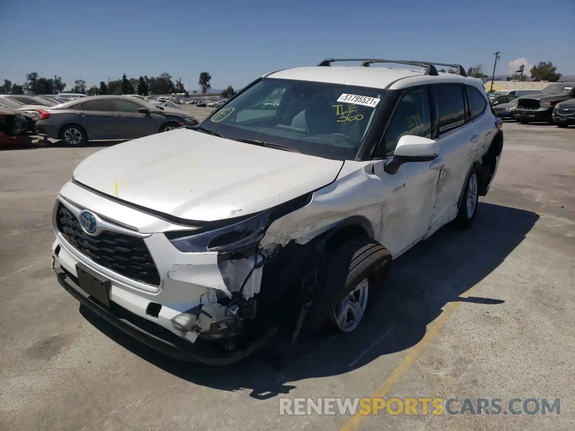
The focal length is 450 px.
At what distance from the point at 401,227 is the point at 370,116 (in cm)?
99

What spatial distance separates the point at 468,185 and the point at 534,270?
4.04ft

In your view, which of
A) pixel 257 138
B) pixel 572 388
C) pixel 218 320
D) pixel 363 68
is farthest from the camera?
pixel 363 68

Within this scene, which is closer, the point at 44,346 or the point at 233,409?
the point at 233,409

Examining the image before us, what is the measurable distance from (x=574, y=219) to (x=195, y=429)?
6397mm

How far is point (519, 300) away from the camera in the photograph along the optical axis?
13.7 ft

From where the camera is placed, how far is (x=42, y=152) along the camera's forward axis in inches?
473

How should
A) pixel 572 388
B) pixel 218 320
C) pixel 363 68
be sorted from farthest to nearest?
pixel 363 68, pixel 572 388, pixel 218 320

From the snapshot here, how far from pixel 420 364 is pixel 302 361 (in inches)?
33.4

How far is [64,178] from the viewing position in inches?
336

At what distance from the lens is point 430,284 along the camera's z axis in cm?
439

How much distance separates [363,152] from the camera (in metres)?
3.45

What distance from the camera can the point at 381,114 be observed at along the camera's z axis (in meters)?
3.67

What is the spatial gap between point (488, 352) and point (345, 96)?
2.34 m

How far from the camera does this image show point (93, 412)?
2.62m

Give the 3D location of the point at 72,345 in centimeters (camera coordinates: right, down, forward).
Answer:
(-153, 93, 322)

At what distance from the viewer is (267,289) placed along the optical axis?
2.73 m

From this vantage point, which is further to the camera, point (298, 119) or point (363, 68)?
point (363, 68)

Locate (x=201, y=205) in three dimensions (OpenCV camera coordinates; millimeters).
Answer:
(-494, -57, 2598)

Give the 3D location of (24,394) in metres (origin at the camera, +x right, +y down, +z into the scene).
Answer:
(-1.60, 1.09, 2.75)

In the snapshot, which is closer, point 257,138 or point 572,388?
point 572,388

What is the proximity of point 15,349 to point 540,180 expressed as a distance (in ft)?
31.1

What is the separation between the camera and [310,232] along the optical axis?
2953 millimetres
